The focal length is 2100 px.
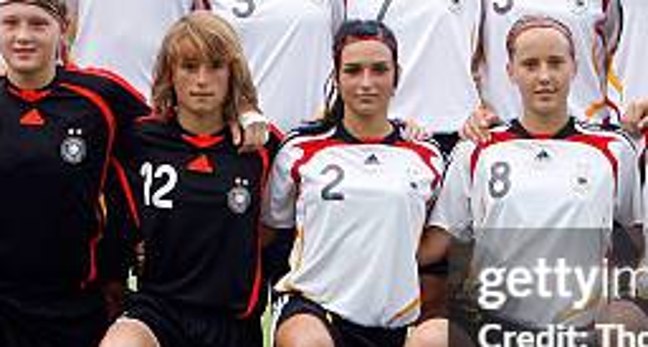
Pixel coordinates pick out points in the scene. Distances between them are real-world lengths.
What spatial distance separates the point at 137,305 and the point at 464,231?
3.33 feet

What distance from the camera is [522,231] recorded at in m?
6.31

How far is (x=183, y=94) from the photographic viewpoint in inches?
249

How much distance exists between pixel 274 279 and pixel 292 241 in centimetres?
25

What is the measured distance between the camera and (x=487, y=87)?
706 cm

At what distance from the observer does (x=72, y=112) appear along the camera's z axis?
6.43m

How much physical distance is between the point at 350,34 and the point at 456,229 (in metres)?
0.67

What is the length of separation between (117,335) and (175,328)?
20 cm

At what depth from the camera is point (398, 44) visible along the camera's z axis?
22.5 ft

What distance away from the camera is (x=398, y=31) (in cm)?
684

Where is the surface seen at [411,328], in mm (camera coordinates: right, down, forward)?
(259, 458, 6234)

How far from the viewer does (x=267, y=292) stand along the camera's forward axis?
6504 millimetres

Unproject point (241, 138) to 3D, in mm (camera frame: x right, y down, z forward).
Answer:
(-248, -107, 6330)

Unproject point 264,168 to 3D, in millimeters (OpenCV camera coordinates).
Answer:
(-181, -15, 6393)

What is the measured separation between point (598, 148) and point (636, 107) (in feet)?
0.64

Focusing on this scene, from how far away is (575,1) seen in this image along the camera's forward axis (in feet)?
22.7

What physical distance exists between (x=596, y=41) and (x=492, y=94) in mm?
387

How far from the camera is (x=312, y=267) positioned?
20.6 feet
